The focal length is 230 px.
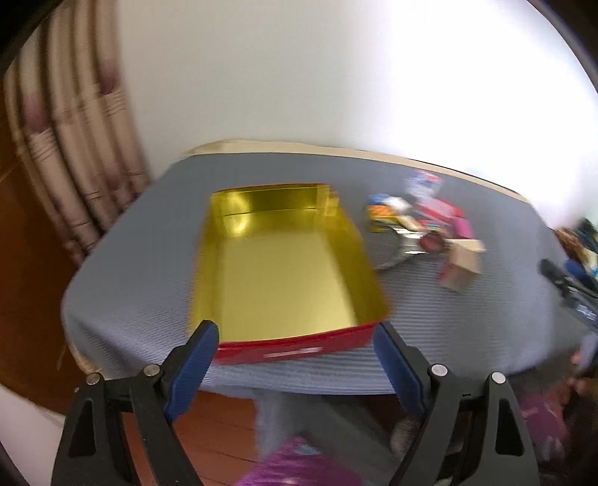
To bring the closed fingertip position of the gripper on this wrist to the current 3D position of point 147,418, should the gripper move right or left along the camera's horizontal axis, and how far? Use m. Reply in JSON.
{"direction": "left", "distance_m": 0.042}

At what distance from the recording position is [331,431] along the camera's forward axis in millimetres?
201

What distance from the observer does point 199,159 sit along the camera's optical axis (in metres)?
0.539

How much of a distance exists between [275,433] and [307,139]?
661 millimetres

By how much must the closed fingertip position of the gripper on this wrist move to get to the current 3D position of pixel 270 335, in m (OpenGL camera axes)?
(-0.026, -0.046, -0.097)

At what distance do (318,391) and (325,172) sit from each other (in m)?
0.419

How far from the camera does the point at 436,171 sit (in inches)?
20.12

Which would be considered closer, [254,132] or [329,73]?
[329,73]

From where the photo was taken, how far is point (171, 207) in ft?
1.274

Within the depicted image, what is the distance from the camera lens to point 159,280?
0.273 m

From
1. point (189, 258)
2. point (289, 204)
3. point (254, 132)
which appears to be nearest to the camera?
point (189, 258)

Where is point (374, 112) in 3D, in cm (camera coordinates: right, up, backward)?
(21.1, 38.5, -49.6)

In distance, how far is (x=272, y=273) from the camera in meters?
0.281

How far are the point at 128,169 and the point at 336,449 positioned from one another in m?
0.925

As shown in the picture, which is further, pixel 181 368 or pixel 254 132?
pixel 254 132

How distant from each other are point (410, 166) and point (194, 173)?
1.785 ft

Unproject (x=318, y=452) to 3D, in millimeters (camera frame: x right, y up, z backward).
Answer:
(25, -210, -180)

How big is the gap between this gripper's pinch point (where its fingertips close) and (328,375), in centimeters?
11.0

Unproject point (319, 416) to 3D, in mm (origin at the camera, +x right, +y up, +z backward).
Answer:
(29, -184, -219)

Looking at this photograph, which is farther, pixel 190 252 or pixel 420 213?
pixel 420 213

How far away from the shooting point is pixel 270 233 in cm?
32.8

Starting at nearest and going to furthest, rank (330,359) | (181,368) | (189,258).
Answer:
(181,368) < (330,359) < (189,258)

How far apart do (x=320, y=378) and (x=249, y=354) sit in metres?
0.073

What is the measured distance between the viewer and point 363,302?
23.4cm

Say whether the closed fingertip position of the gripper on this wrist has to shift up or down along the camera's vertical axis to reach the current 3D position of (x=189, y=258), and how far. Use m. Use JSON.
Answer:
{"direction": "up", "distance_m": 0.033}

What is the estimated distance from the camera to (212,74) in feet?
1.489

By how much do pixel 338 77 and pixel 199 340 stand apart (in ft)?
2.041
